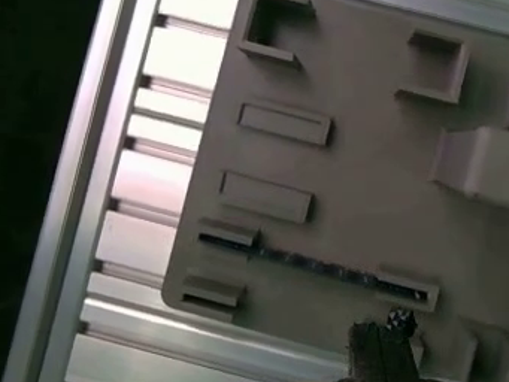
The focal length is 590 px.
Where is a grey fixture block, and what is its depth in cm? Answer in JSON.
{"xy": [476, 160], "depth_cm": 22.4}
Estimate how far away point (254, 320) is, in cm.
35.8
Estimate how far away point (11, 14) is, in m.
1.191
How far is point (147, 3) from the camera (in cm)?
37.3
